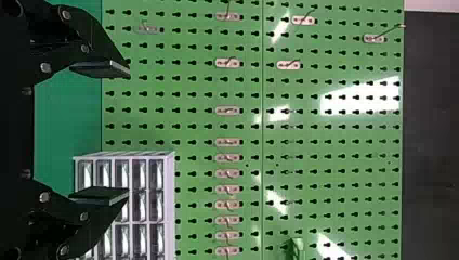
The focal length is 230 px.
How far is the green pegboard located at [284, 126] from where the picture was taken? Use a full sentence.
The distance between the camera and the green pegboard located at [284, 126] comes out to 30.9 in.
